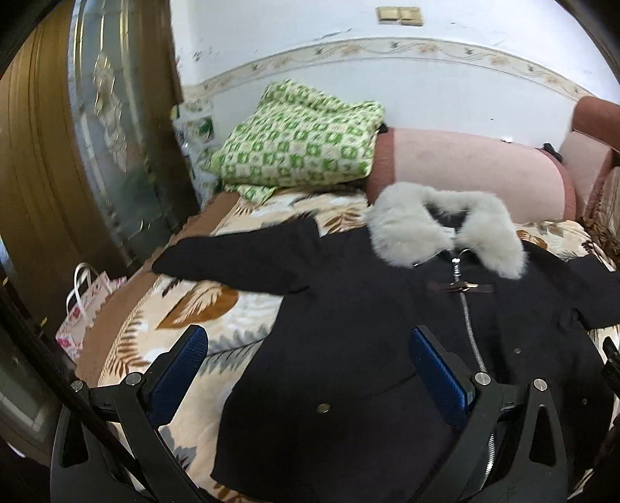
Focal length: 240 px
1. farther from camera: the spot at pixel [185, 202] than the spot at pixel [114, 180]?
yes
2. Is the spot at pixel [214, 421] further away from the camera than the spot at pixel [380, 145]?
no
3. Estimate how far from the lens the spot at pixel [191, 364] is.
88 mm
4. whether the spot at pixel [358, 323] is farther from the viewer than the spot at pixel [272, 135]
no
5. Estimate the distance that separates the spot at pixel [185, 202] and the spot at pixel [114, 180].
389 mm
